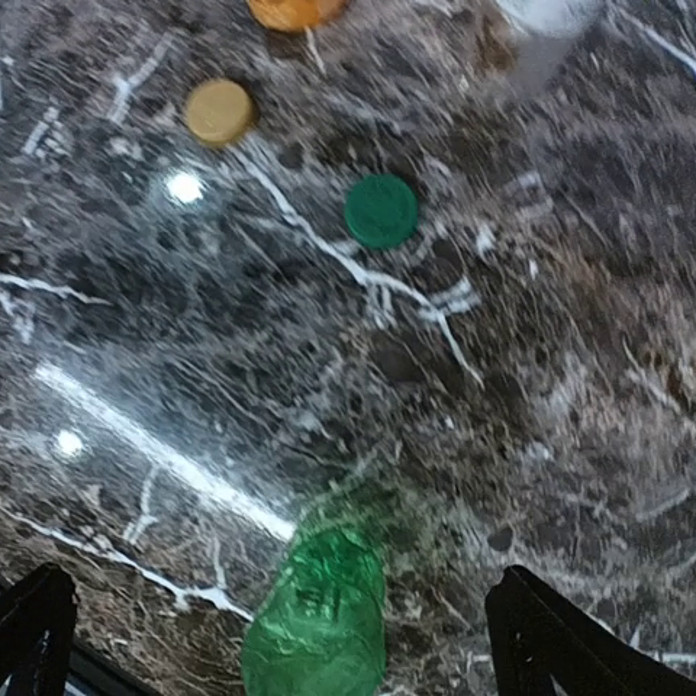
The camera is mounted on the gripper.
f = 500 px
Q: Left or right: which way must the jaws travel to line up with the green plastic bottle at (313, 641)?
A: Right.
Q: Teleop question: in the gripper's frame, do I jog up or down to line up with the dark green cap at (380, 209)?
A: Up.
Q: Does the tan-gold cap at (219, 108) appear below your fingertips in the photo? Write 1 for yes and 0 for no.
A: 0.
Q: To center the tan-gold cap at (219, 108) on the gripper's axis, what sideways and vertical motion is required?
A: Left by 3.7 cm, up by 10.0 cm.
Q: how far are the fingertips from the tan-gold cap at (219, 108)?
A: 25.3 cm.
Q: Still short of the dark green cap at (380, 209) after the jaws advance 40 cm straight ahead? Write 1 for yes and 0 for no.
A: 0
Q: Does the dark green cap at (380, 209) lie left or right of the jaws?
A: Right.
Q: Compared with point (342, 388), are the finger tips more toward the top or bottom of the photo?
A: Bottom.
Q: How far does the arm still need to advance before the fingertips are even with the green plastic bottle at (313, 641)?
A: 4.3 cm.
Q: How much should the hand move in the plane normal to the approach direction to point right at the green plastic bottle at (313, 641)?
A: Right by 1.2 cm, down by 8.8 cm.
